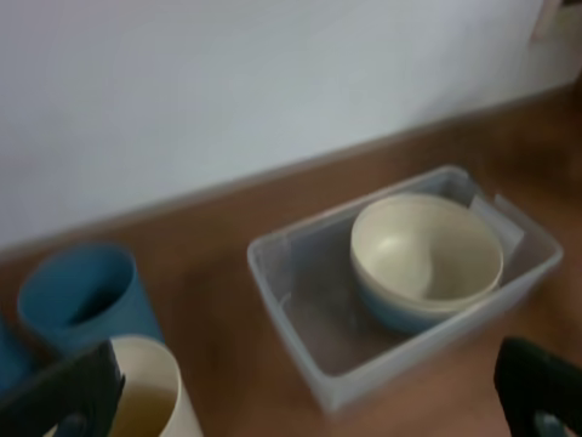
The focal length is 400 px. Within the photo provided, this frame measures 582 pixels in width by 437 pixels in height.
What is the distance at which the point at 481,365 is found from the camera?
432 millimetres

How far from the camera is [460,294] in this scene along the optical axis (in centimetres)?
46.1

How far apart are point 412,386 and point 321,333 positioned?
0.118m

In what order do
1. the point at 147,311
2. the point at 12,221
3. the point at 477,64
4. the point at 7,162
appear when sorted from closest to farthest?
the point at 147,311 → the point at 7,162 → the point at 12,221 → the point at 477,64

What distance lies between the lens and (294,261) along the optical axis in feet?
1.580

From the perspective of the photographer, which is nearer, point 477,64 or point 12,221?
point 12,221

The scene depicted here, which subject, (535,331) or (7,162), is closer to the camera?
(535,331)

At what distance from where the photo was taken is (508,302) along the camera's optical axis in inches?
17.21

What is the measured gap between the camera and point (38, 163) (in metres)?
0.543

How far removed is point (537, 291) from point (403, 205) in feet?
0.700

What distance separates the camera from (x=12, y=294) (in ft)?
1.783

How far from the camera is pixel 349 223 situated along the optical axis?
1.617ft

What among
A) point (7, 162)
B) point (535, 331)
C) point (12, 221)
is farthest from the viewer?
point (12, 221)

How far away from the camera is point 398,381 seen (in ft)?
1.395

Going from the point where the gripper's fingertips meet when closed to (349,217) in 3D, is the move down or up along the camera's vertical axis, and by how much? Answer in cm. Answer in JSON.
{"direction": "up", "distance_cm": 3.5}

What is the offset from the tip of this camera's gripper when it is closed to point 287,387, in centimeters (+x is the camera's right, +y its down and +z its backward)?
(-0.7, 15.1, -33.5)

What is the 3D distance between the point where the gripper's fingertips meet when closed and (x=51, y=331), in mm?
281

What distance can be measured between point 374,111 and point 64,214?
544mm

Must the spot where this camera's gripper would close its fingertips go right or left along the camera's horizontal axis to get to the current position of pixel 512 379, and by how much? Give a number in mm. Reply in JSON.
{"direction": "right", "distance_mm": 46}

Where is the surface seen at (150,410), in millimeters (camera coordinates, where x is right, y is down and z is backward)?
(-110, 152, -315)

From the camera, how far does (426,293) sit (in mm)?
474

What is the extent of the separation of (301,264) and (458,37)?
53.2 centimetres

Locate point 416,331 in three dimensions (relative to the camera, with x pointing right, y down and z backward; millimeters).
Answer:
(139, 126, -428)

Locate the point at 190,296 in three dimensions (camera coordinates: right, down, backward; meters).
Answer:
(-0.131, 0.103, -0.526)

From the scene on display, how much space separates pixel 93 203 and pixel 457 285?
53.3 cm

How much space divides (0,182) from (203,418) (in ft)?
1.343

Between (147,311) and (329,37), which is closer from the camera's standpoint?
(147,311)
